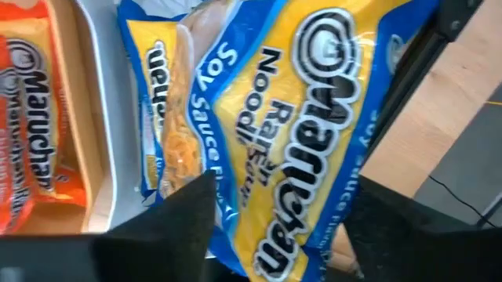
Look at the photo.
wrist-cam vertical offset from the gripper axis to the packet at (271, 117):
up: 3.6 centimeters
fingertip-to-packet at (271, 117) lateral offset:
left: 0.5 centimeters
